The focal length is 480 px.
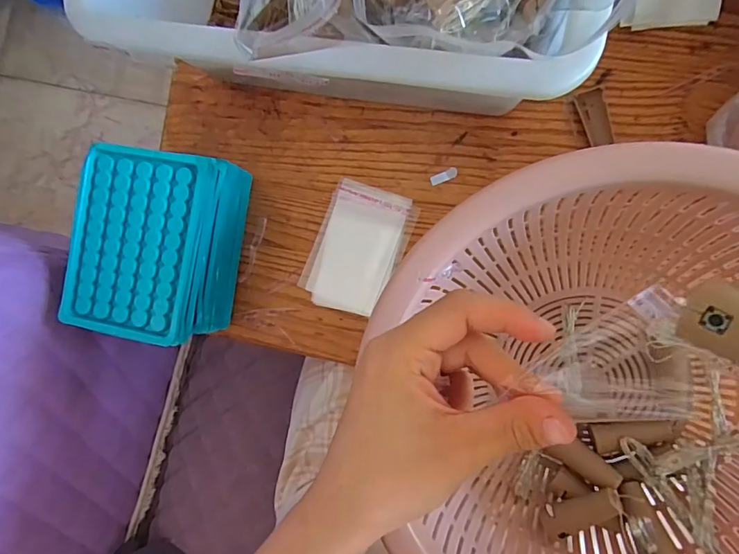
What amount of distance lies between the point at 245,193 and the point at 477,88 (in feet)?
0.667

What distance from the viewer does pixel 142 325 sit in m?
0.332

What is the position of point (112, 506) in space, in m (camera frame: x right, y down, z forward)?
(-0.254, 0.227, 0.469)

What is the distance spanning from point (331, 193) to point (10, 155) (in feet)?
3.348

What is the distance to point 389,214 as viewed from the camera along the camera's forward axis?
0.379 meters

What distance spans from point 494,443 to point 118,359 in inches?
14.20

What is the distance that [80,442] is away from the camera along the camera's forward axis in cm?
40.9

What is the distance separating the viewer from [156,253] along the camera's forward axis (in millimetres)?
333

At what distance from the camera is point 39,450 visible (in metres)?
0.377

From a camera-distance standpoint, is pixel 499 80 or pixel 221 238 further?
pixel 221 238

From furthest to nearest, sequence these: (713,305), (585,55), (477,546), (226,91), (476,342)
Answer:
(226,91), (477,546), (585,55), (476,342), (713,305)

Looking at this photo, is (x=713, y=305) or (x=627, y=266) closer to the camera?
(x=713, y=305)

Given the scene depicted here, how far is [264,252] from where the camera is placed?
1.310ft

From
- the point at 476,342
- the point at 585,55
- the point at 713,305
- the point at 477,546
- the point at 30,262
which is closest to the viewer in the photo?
the point at 713,305

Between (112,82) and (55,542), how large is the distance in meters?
0.946

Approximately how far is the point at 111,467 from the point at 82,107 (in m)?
0.848

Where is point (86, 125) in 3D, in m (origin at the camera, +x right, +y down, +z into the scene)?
(-0.600, -0.321, 1.008)

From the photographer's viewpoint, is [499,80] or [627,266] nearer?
[499,80]

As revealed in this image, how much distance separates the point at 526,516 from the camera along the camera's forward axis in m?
0.336

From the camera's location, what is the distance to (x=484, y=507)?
33.0 centimetres

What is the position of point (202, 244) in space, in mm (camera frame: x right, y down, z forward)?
(-121, -23, 344)

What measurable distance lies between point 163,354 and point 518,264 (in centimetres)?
35.4

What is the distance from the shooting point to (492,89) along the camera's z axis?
0.262 m
